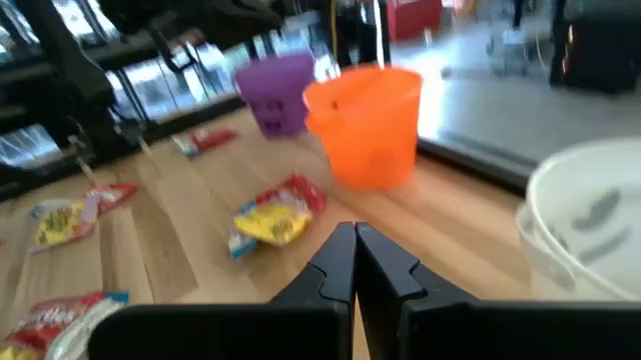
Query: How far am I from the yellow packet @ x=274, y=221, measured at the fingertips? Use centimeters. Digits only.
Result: 25.6
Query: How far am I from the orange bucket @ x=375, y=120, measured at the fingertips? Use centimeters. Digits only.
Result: 24.5
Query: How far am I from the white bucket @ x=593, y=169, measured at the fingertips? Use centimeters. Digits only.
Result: 20.2
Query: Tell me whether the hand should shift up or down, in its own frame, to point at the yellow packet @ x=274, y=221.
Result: down
